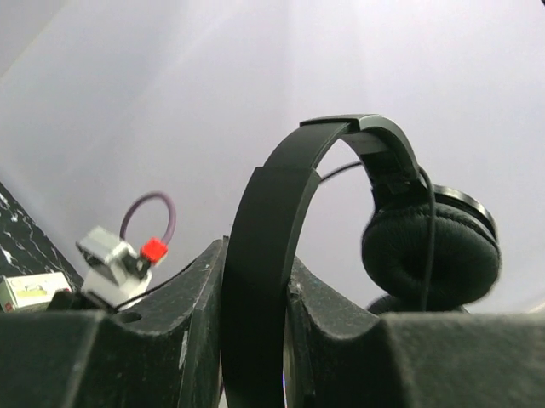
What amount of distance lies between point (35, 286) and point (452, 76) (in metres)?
0.790

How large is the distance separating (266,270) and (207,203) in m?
0.639

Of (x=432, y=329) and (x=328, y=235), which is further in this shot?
(x=328, y=235)

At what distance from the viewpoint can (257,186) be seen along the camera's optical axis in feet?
0.376

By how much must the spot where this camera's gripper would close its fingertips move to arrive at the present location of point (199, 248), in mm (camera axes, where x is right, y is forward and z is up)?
(-141, 599, -72)

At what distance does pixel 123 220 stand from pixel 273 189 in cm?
71.4

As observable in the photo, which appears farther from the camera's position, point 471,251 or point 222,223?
point 222,223

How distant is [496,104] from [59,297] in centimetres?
69.3

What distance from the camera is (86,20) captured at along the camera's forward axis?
2.336ft

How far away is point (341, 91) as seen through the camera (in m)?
0.654

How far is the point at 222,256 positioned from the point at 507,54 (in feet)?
2.237

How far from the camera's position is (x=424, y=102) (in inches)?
25.27

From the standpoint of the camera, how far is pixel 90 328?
0.036 m

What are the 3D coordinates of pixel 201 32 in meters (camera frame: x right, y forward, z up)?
(-0.133, 0.683, 0.321)

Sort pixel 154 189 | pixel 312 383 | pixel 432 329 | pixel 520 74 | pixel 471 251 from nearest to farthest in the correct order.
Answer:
pixel 432 329
pixel 312 383
pixel 471 251
pixel 520 74
pixel 154 189

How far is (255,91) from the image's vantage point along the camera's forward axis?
26.99 inches

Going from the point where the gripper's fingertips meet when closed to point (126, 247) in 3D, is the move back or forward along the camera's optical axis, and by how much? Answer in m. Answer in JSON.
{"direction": "forward", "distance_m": 0.154}

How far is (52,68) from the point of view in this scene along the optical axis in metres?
0.732

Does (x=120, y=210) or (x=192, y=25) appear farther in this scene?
(x=120, y=210)

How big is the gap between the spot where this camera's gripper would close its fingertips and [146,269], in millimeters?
206

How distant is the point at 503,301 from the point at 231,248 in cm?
76.4

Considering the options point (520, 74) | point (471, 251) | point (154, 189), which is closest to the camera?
point (471, 251)

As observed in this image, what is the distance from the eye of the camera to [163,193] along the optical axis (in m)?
0.737

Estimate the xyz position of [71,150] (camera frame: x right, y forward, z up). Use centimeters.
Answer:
(-41.9, 74.8, 11.1)

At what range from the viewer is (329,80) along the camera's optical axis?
65.3cm

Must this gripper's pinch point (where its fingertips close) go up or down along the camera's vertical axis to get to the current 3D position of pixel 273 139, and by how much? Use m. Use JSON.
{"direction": "up", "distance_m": 0.140}

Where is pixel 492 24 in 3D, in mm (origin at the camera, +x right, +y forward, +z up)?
(355, 606, 291)
